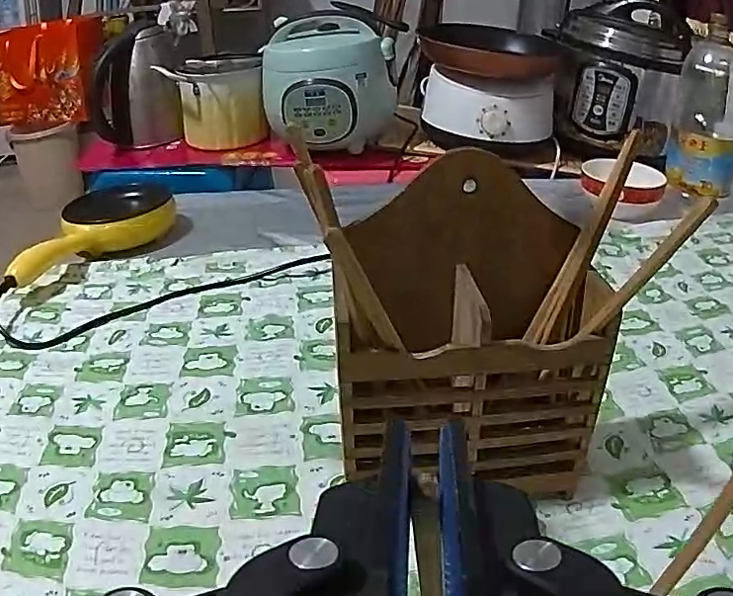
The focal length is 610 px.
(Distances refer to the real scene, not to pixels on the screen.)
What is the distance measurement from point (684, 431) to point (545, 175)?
2.141 ft

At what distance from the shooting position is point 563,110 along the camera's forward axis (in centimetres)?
96.3

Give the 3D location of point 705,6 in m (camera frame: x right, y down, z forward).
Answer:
(0.614, -0.540, 0.898)

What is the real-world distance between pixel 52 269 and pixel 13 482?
1.162 ft

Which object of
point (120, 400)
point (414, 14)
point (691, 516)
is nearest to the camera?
point (691, 516)

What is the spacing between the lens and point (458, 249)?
0.330 m

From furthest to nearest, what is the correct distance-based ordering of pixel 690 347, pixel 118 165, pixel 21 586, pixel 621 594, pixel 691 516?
pixel 118 165
pixel 690 347
pixel 691 516
pixel 21 586
pixel 621 594

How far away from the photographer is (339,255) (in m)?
0.249

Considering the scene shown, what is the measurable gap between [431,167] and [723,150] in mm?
647

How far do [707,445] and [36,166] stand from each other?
200.6 cm

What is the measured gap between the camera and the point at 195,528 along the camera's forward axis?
1.075 ft

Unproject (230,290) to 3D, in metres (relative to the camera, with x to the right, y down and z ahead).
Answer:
(-0.132, -0.007, 0.582)

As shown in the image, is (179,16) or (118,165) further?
(179,16)

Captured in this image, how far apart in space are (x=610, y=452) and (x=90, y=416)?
0.372 metres

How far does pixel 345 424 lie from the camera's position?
0.306 meters

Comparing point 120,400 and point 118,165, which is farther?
point 118,165

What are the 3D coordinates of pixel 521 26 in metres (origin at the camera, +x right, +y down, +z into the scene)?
(0.590, -1.067, 2.158)

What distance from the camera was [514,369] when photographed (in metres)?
0.297

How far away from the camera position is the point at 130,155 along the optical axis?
3.317 feet

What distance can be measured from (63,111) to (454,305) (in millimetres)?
1859

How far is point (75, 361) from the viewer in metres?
0.475

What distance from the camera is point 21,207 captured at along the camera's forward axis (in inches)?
74.38

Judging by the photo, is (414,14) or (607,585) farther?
(414,14)
